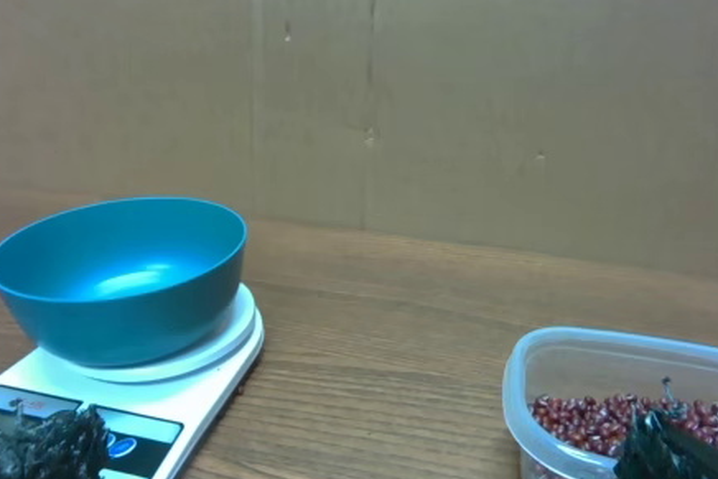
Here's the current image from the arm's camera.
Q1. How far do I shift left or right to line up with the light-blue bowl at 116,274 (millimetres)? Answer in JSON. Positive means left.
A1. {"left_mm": 207}

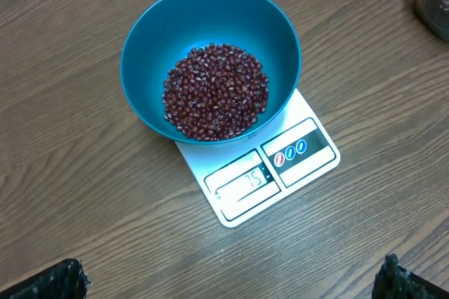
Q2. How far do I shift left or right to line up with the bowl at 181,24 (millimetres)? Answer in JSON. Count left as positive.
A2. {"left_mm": 56}

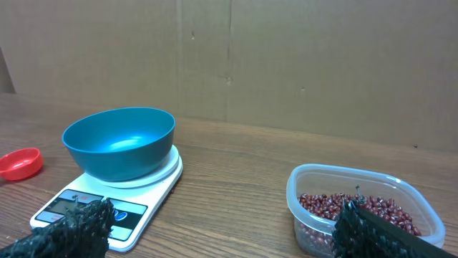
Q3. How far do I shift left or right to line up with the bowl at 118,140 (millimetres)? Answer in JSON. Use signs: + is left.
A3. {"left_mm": 207}

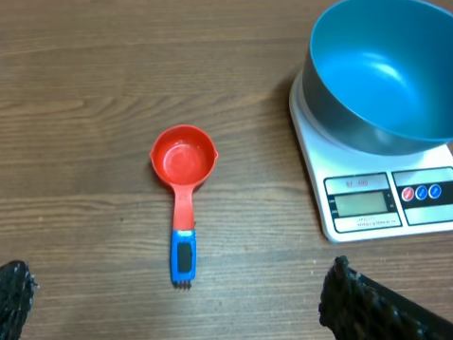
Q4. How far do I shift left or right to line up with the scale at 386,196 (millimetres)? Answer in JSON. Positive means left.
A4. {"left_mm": -204}

